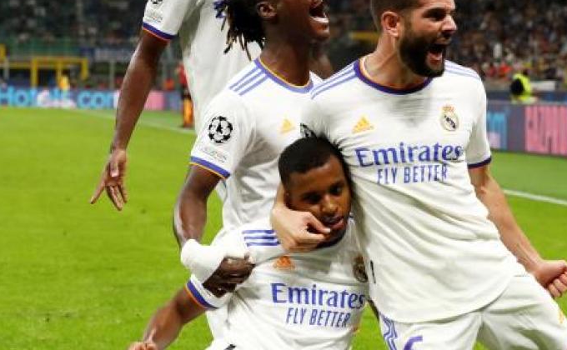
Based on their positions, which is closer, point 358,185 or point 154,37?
point 358,185

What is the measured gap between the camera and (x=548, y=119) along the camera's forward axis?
26.4 meters

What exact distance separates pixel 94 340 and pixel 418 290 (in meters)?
3.35

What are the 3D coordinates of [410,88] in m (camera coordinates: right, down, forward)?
(0.47, -0.32, 4.78)

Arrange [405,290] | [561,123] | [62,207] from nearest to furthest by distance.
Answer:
[405,290]
[62,207]
[561,123]

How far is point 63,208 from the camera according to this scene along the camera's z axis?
15189mm

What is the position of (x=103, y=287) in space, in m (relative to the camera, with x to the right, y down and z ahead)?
(-1.31, 0.83, 9.62)

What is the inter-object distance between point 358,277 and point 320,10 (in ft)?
3.58

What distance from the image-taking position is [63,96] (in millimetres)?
54560

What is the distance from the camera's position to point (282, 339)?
4722 mm

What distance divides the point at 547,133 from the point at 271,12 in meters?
21.9

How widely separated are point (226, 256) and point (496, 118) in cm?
2502

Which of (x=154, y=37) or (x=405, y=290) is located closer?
(x=405, y=290)

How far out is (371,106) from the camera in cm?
475

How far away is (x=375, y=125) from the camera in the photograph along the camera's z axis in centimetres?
472

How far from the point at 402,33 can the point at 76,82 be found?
169 ft

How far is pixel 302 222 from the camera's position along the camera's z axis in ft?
15.0

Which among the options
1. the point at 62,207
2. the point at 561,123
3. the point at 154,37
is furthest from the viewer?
the point at 561,123

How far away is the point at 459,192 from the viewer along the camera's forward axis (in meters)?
4.79

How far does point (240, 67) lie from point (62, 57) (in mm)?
49981

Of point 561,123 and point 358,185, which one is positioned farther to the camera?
point 561,123

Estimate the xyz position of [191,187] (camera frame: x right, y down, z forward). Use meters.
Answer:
(-0.35, 0.05, 5.05)

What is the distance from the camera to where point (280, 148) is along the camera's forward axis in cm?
520
